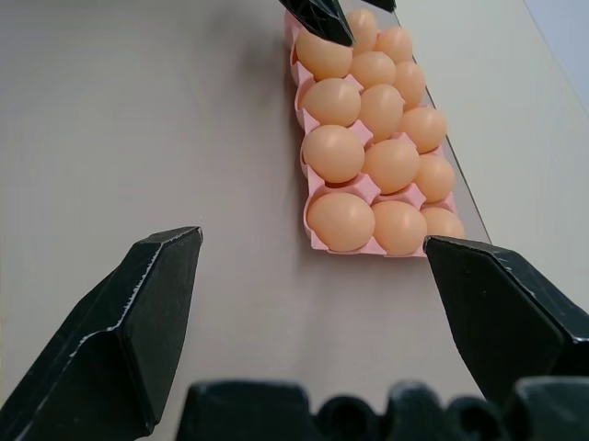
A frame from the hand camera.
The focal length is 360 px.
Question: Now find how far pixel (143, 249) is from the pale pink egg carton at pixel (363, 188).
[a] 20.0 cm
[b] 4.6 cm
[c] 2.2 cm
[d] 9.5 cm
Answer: a

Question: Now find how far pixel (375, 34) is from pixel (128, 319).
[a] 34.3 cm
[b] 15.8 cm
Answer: a

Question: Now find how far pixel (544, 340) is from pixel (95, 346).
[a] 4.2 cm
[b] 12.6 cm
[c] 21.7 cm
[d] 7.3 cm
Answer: d

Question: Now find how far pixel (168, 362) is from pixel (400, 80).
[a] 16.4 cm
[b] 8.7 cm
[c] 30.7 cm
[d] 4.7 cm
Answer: c

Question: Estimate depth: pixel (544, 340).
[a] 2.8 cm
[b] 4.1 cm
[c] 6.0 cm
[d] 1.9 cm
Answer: c

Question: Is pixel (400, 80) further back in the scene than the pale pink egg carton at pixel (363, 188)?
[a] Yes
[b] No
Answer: a

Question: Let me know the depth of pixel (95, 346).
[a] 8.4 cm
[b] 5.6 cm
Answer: b

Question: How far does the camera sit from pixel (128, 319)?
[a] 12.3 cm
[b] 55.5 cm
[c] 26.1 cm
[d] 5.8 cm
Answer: d

